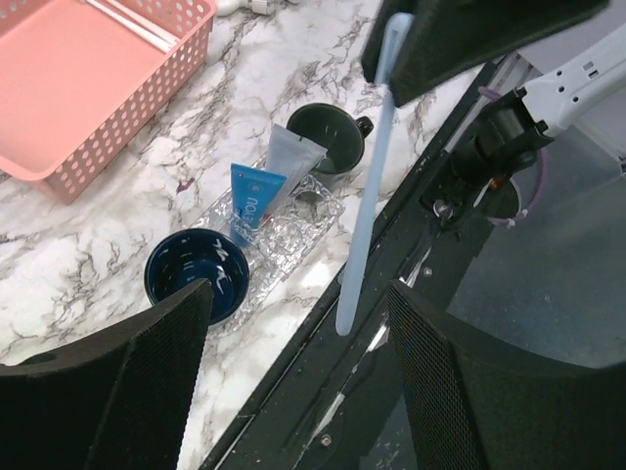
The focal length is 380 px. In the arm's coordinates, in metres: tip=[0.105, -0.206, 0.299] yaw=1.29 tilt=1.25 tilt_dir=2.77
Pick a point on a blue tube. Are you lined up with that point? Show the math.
Blue tube: at (257, 186)
Going straight down, the gripper lands at: (234, 351)
Error right in the picture ≈ -0.001 m
Error up in the picture ≈ 0.123 m
Picture right, in the arm's axes = (cos(yaw), sin(yaw)) = (cos(1.29), sin(1.29)) = (0.277, 0.961)
Picture up, in the arm's axes = (-sin(yaw), cos(yaw)) = (-0.961, 0.277)
Move = error right · picture right + error up · picture up = -0.001 · (0.277, 0.961) + 0.123 · (-0.961, 0.277) = (-0.118, 0.033) m
Target = tip + move = (0.105, -0.206) + (-0.118, 0.033) = (-0.013, -0.173) m
Distance to move = √((-0.118)² + 0.033²) = 0.123 m
Lined up (within 0.02 m)? 0.123 ≥ 0.02, so no
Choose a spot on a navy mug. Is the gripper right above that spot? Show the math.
Navy mug: at (194, 254)
Going straight down, the gripper lands at: (234, 351)
Error right in the picture ≈ -0.050 m
Error up in the picture ≈ 0.091 m
Picture right, in the arm's axes = (cos(yaw), sin(yaw)) = (cos(1.29), sin(1.29)) = (0.277, 0.961)
Picture up, in the arm's axes = (-sin(yaw), cos(yaw)) = (-0.961, 0.277)
Move = error right · picture right + error up · picture up = -0.050 · (0.277, 0.961) + 0.091 · (-0.961, 0.277) = (-0.101, -0.023) m
Target = tip + move = (0.105, -0.206) + (-0.101, -0.023) = (0.004, -0.229) m
Distance to move = √((-0.101)² + (-0.023)²) = 0.104 m
Lined up (within 0.02 m)? 0.104 ≥ 0.02, so no
